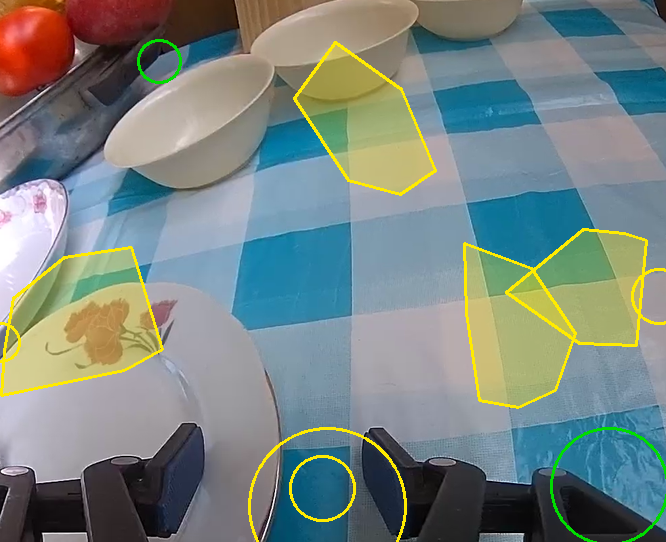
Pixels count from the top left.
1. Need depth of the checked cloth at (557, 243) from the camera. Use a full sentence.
The estimated depth of the checked cloth at (557, 243) from the camera is 203 millimetres.
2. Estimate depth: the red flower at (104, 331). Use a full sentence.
The scene depth at the red flower at (104, 331) is 190 millimetres.
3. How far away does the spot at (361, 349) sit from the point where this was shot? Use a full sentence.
The spot at (361, 349) lies at roughly 195 millimetres from the camera.
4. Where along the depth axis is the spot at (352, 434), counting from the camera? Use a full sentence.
From the look of it, the spot at (352, 434) is 172 millimetres from the camera.
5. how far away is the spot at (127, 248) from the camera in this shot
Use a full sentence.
Along the camera's viewing axis, the spot at (127, 248) is 284 millimetres out.
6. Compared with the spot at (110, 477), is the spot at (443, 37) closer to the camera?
No
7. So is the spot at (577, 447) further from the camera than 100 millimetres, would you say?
Yes
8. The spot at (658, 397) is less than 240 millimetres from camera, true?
Yes
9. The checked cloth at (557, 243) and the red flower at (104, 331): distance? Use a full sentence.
Measured in 3D, the distance from the checked cloth at (557, 243) to the red flower at (104, 331) is 194 millimetres.
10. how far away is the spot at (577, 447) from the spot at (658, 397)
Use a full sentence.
The distance from the spot at (658, 397) to the spot at (577, 447) is 37 millimetres.
